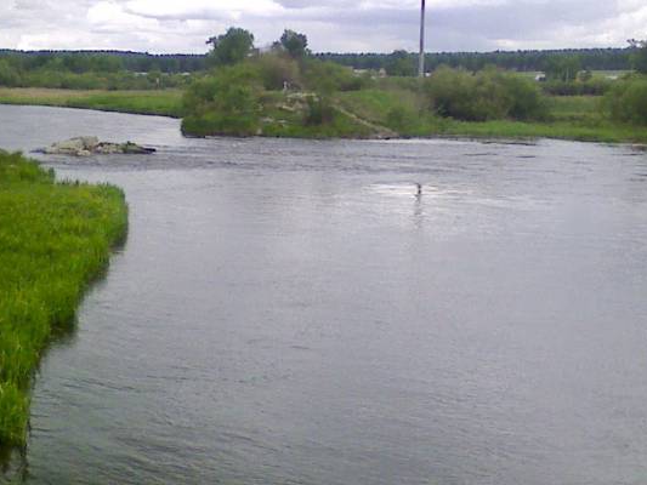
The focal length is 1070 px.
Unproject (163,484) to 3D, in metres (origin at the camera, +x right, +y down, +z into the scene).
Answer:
(-1.48, 2.24, 9.83)

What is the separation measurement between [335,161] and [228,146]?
11.7 metres

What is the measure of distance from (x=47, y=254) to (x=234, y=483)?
32.1 ft

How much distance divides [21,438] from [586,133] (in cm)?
6720

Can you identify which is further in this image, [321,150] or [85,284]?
[321,150]

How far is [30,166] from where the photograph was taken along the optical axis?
105 ft

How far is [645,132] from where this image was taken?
71855 mm

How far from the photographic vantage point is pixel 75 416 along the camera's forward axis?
1151 centimetres

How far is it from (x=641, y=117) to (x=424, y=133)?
1512 centimetres

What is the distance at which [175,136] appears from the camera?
6654 cm

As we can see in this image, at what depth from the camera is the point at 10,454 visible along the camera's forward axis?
400 inches

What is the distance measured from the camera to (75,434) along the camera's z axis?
10.9 meters

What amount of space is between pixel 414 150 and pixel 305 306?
42485 millimetres

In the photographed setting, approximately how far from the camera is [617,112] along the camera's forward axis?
259ft

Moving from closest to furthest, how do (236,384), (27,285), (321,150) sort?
1. (236,384)
2. (27,285)
3. (321,150)

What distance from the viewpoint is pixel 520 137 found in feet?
246

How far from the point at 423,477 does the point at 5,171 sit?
22.4 m

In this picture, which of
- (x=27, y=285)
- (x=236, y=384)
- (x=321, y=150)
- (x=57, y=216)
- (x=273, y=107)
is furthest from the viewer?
(x=273, y=107)

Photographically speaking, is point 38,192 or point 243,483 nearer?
point 243,483

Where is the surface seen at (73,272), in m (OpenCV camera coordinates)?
(-4.19, 0.50, 17.77)

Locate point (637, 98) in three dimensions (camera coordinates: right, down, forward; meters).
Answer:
(21.90, -10.04, 76.15)

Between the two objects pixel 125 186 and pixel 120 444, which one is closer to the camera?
pixel 120 444

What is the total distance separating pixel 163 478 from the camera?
9997mm
